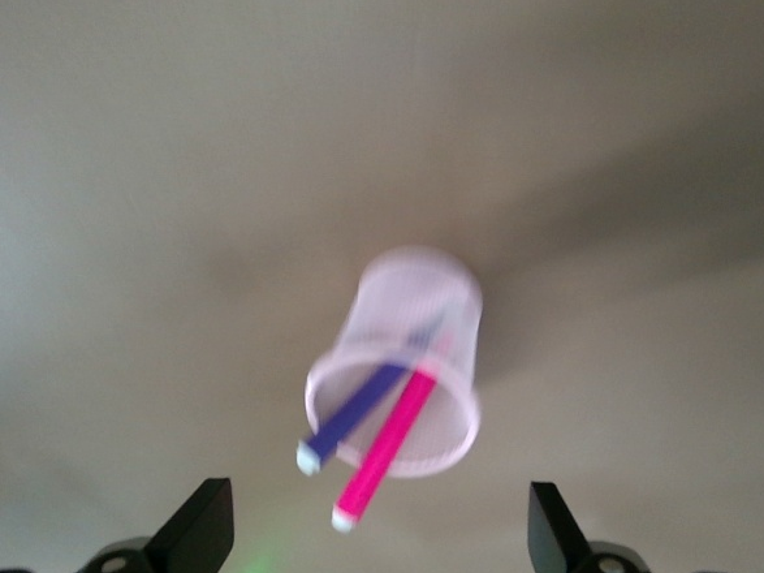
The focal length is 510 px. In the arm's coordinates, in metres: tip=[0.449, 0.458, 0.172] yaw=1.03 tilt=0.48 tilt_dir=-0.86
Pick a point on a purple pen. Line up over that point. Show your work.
Purple pen: at (354, 414)
Going straight down, the gripper lands at: (444, 254)
Offset right in the image ~ -0.038 m
Offset up in the image ~ -0.057 m
Image right, in the arm's axes = (cos(yaw), sin(yaw)) = (cos(1.03), sin(1.03)) = (0.515, 0.857)
Image up, in the arm's axes = (-sin(yaw), cos(yaw)) = (-0.857, 0.515)
Move = offset right * image right + offset up * image up = -0.038 * (0.515, 0.857) + (-0.057) * (-0.857, 0.515) = (0.029, -0.062) m
New position = tip + move = (0.449, 0.458) + (0.029, -0.062) = (0.478, 0.396) m
Distance to move = sqrt(0.029**2 + (-0.062)**2) = 0.068 m
Already lined up (within 0.02 m)? 0.068 >= 0.02, so no
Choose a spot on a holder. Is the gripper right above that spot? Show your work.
Holder: at (419, 298)
Going straight down, the gripper lands at: (444, 254)
Offset right in the image ~ -0.010 m
Offset up in the image ~ -0.016 m
Image right, in the arm's axes = (cos(yaw), sin(yaw)) = (cos(1.03), sin(1.03)) = (0.515, 0.857)
Image up, in the arm's axes = (-sin(yaw), cos(yaw)) = (-0.857, 0.515)
Move = offset right * image right + offset up * image up = -0.010 * (0.515, 0.857) + (-0.016) * (-0.857, 0.515) = (0.009, -0.017) m
New position = tip + move = (0.449, 0.458) + (0.009, -0.017) = (0.458, 0.441) m
Distance to move = sqrt(0.009**2 + (-0.017)**2) = 0.019 m
Lined up (within 0.02 m)? 0.019 < 0.02, so yes
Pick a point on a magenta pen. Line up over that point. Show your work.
Magenta pen: at (388, 444)
Going straight down, the gripper lands at: (444, 254)
Offset right in the image ~ -0.020 m
Offset up in the image ~ -0.075 m
Image right, in the arm's axes = (cos(yaw), sin(yaw)) = (cos(1.03), sin(1.03)) = (0.515, 0.857)
Image up, in the arm's axes = (-sin(yaw), cos(yaw)) = (-0.857, 0.515)
Move = offset right * image right + offset up * image up = -0.020 * (0.515, 0.857) + (-0.075) * (-0.857, 0.515) = (0.054, -0.056) m
New position = tip + move = (0.449, 0.458) + (0.054, -0.056) = (0.503, 0.402) m
Distance to move = sqrt(0.054**2 + (-0.056)**2) = 0.078 m
Already lined up (within 0.02 m)? 0.078 >= 0.02, so no
